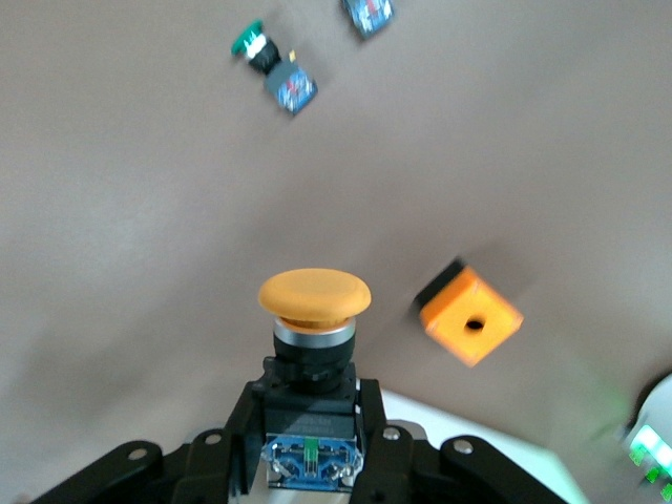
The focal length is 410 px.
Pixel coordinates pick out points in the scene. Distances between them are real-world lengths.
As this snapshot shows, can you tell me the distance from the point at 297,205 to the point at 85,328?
302 millimetres

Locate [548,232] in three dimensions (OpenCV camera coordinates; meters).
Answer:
(0.240, -0.024, 0.462)

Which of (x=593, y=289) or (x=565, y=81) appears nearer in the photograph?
(x=565, y=81)

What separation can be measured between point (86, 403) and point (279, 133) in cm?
44.2

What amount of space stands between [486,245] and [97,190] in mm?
428

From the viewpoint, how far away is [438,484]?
4.08 inches

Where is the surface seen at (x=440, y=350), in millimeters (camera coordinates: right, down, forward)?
(132, 125, 525)

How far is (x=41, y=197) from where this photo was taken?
42.2cm

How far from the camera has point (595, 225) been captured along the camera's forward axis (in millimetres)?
461

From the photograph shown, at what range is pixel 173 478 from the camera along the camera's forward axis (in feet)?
0.34

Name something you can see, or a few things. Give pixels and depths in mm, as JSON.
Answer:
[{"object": "yellow button", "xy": [314, 296], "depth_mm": 139}]

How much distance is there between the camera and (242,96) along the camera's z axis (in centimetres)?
39.0

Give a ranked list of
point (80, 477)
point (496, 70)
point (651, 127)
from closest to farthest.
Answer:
point (80, 477), point (496, 70), point (651, 127)

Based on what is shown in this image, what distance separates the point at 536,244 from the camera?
468mm

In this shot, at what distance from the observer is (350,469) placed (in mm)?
149

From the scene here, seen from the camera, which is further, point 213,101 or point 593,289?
point 593,289

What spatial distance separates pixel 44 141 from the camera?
399mm

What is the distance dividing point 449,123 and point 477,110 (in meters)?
0.03
